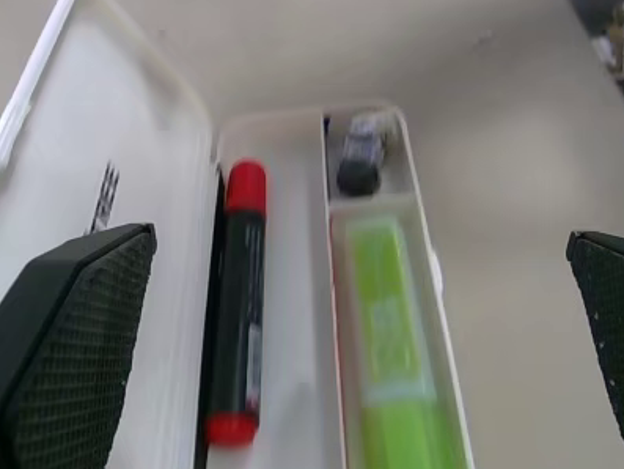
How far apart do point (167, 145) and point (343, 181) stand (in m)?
0.073

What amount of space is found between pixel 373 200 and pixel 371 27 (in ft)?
0.431

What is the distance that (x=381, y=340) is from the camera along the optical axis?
0.706ft

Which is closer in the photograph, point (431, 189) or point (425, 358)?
point (425, 358)

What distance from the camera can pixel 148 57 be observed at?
0.252 metres

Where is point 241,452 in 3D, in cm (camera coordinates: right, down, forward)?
(-2.3, 7.0, 20.1)

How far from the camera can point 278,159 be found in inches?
10.85

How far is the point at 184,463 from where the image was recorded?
0.193m

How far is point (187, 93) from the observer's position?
0.275m

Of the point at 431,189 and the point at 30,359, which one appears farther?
the point at 431,189

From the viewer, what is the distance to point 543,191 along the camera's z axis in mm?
256

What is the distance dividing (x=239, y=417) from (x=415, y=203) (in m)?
0.109

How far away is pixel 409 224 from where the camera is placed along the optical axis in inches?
9.75

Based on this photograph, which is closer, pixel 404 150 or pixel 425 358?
pixel 425 358

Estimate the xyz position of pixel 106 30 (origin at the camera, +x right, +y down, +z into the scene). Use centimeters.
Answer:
(-7.6, -7.5, 22.6)

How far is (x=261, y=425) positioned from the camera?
206 mm

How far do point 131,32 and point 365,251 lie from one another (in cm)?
12.7

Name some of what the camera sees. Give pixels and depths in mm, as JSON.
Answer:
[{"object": "small grey cylinder", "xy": [359, 151], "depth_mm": 266}]
